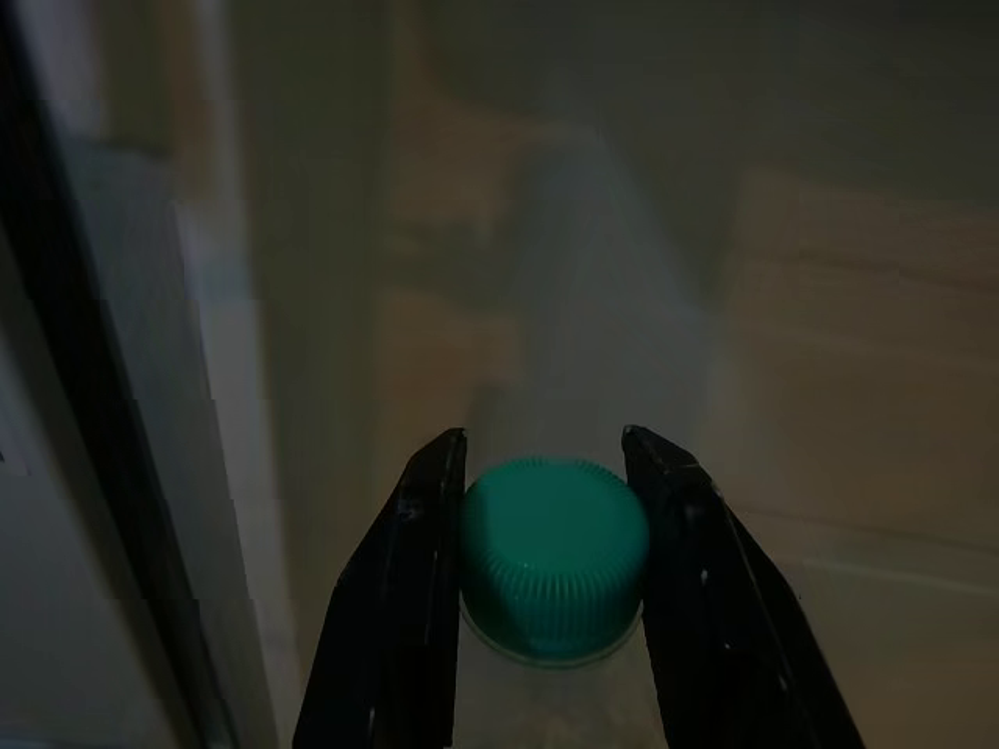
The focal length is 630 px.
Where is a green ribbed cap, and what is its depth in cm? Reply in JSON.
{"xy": [553, 529], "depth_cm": 8.6}
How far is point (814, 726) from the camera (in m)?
0.062
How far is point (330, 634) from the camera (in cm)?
6.9
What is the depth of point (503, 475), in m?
0.094
